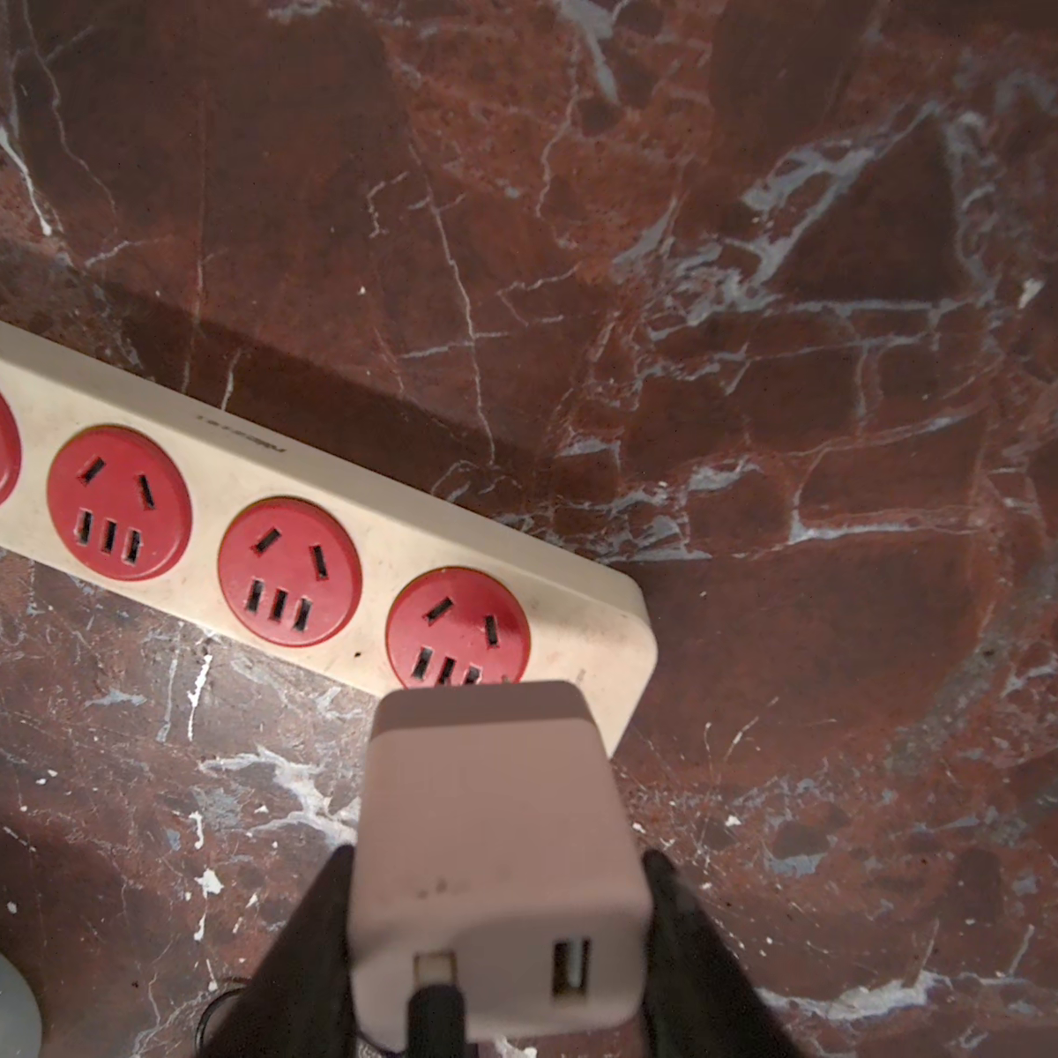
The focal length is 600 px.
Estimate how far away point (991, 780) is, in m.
0.18
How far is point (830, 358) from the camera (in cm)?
15.4
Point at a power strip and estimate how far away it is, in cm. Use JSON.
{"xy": [591, 632], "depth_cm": 14.7}
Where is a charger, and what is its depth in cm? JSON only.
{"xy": [490, 788], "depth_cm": 9.1}
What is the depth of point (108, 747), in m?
0.20
